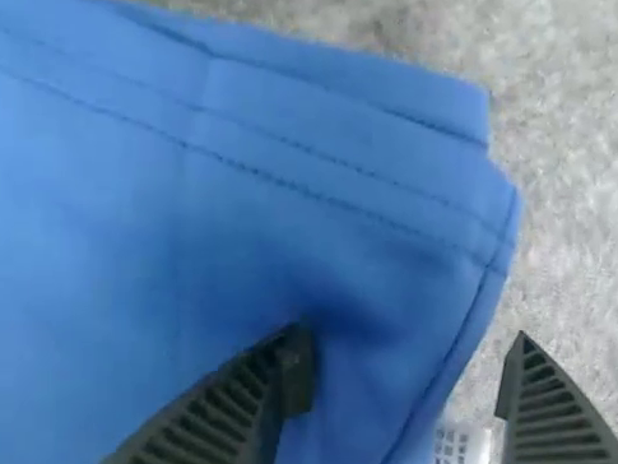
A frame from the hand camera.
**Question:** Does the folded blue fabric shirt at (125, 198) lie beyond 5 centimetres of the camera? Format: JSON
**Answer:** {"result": true}

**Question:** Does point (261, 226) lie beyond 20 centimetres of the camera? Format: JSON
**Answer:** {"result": false}

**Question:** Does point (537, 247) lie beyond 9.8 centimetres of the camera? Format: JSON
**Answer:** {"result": true}

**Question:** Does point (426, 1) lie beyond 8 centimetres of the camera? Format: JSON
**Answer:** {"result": true}

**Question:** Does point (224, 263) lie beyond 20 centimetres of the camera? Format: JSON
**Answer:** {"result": false}

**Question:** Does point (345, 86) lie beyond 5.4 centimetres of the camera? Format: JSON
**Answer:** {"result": true}

